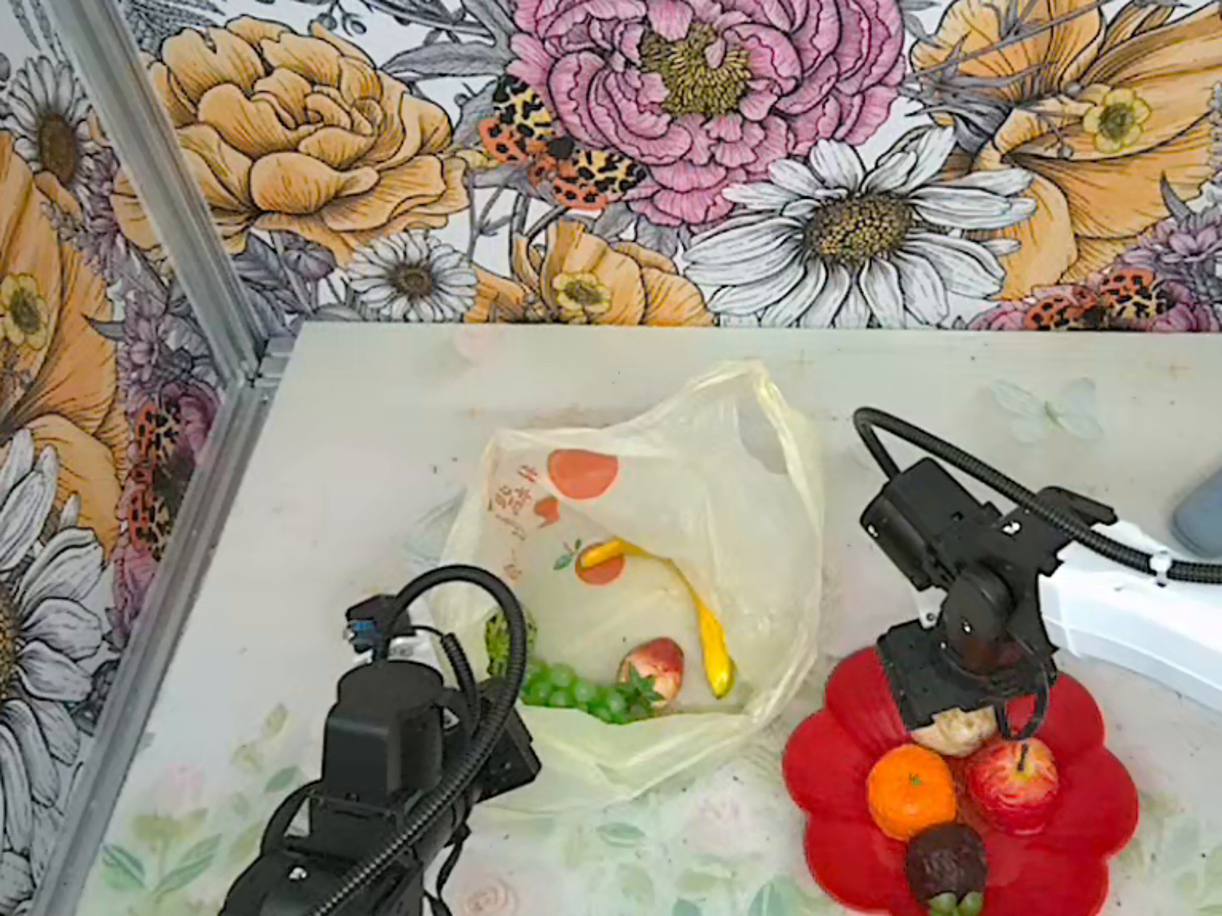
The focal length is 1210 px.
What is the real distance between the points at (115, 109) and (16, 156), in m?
0.13
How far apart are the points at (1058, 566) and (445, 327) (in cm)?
82.0
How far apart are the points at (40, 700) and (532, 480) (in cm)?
41.1
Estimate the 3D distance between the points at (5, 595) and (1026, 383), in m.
0.90
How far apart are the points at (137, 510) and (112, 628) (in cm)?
10.8
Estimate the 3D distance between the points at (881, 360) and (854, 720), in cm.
42.5
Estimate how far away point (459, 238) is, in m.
1.18
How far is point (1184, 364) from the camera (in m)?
1.23
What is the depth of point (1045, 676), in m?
0.81
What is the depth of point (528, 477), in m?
0.99
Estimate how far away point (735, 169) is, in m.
1.12
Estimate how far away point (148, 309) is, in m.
1.10
